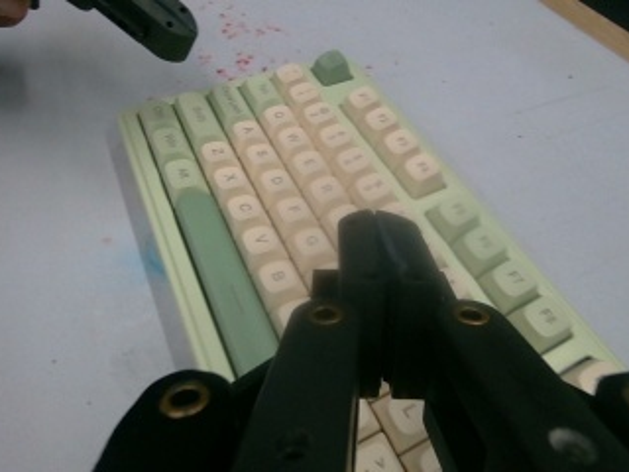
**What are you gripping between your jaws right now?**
Nothing that can be seen.

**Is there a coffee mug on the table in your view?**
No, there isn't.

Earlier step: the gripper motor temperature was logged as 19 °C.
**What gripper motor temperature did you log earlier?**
The gripper motor temperature was logged as 19 °C.

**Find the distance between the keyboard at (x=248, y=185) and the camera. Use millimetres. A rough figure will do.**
Looking through the camera, the keyboard at (x=248, y=185) is about 199 millimetres away.

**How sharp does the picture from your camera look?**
The picture is rather soft and grainy, so fine details are a little blurry.

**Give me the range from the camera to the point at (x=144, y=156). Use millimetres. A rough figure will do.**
The range from the camera to the point at (x=144, y=156) is 214 millimetres.

